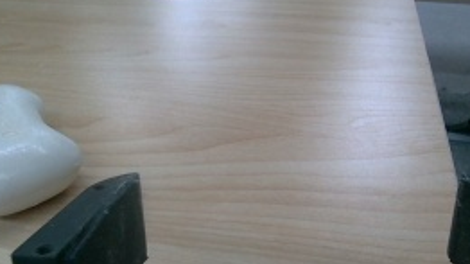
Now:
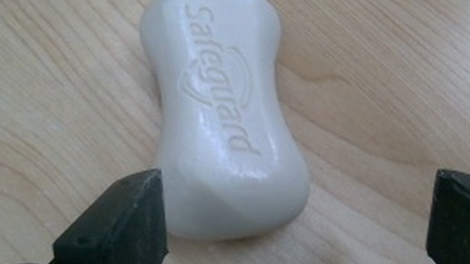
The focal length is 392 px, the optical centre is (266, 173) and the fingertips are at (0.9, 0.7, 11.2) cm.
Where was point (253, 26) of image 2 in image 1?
[13, 94]
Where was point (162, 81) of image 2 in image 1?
out of view
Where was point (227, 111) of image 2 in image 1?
out of view
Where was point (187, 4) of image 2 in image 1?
out of view
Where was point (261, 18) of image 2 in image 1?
[17, 91]
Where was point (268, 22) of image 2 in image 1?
[24, 94]
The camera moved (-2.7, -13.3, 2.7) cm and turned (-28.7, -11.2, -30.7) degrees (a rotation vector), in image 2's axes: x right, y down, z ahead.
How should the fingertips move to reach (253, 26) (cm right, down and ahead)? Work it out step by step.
Match in image 1: (13, 94)
Lens distortion: small
With the camera's turn undone = (13, 94) rotated by (28.7, 11.2, 30.7) degrees = (191, -271)
Disparity in y = -271 - 26 = -297 px
Pixels from centre = -271 - 173 = -444 px
Depth = (focal length * move down - pixels from centre * move ahead) / disparity = (392 * (-13.3) - (-444) * 2.7) / (-297) = (-5213.6 - (-1198.8)) / (-297) = -4014.8 / (-297) = 13.5 cm
Right of the camera = (x - centre x) * depth / focal length = (253 - 266) * 13.5 / 392 = -0.4 cm
Down from the camera = (y - centre y) * depth / focal length = (26 - 173) * 13.5 / 392 = -5.1 cm
From the fingertips = (right, down, depth) - fingertips = (-0.4, -5.1, 13.5) - (0.9, 0.7, 11.2) = (-1.3, -5.8, 2.3) cm
Is that point where the fingertips would close? no
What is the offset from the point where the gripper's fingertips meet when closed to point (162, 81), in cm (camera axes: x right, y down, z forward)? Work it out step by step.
Match in image 1: out of view, so can't triangulate
Depth ~ 12.8 cm
Right of the camera = (x - centre x) * depth / focal length = (162 - 266) * 12.8 / 392 = -3.4 cm
Down from the camera = (y - centre y) * depth / focal length = (81 - 173) * 12.8 / 392 = -3.0 cm
From the fingertips = (right, down, depth) - fingertips = (-3.4, -3.0, 12.8) - (0.9, 0.7, 11.2) = (-4.3, -3.7, 1.6) cm
Is that point where the fingertips would close? no
